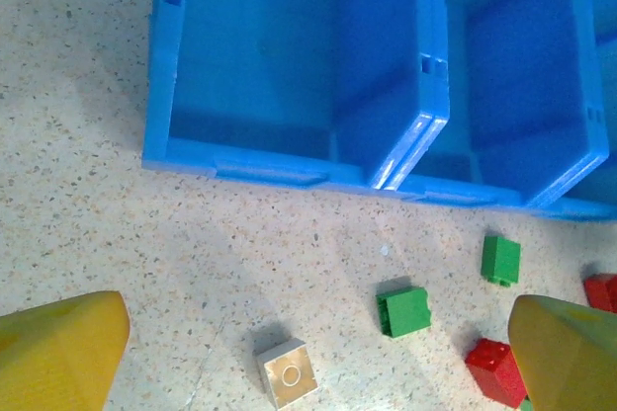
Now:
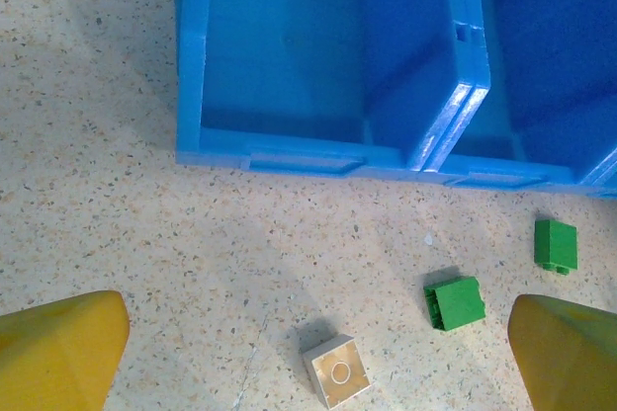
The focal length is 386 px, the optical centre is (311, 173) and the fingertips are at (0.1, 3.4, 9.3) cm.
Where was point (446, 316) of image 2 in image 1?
[394, 323]
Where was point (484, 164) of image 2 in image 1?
[440, 185]
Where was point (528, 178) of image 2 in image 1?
[480, 199]
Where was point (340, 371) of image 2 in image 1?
[290, 374]
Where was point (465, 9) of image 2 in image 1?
[432, 41]
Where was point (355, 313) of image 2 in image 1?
[309, 318]
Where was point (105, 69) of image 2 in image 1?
[73, 65]
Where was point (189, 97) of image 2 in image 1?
[158, 110]
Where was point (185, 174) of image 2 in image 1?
[151, 176]
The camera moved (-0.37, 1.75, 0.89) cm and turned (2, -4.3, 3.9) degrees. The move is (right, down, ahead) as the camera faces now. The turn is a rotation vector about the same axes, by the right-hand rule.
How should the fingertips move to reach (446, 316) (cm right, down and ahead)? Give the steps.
In image 1: (394, 323)
Lens distortion: small
With the camera's turn undone = (394, 323) rotated by (-2, 4.3, -3.9) degrees = (437, 335)
Parallax in y = 335 - 316 = 19 px
Pixels from centre = 335 - 173 = 162 px
Depth = (focal length * move down - pixels from centre * move ahead) / parallax = (386 * 1.75 - 162 * 0.89) / 19 = (675.5 - 144.18) / 19 = 531.32 / 19 = 28.0 cm
Right of the camera ~ 9.9 cm
Down from the camera ~ 10.5 cm
Offset = (right, down, depth) - fingertips = (9.9, 10.5, 28.0) - (0.1, 3.4, 9.3) = (9.8, 7.1, 18.7) cm
Would closing now pinch that exact spot? no
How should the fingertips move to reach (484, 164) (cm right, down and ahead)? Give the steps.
In image 1: (440, 185)
Lens distortion: small
With the camera's turn undone = (440, 185) rotated by (-2, 4.3, -3.9) degrees = (474, 189)
Parallax in y = 189 - 164 = 25 px
Pixels from centre = 189 - 173 = 16 px
Depth = (focal length * move down - pixels from centre * move ahead) / parallax = (386 * 1.75 - 16 * 0.89) / 25 = (675.5 - 14.24) / 25 = 661.26 / 25 = 26.5 cm
Right of the camera = (x - centre x) * depth / focal length = (484 - 311) * 26.5 / 386 = 11.9 cm
Down from the camera = (y - centre y) * depth / focal length = (164 - 173) * 26.5 / 386 = -0.6 cm
Offset = (right, down, depth) - fingertips = (11.9, -0.6, 26.5) - (0.1, 3.4, 9.3) = (11.8, -4.0, 17.2) cm
Would closing now pinch that exact spot? no
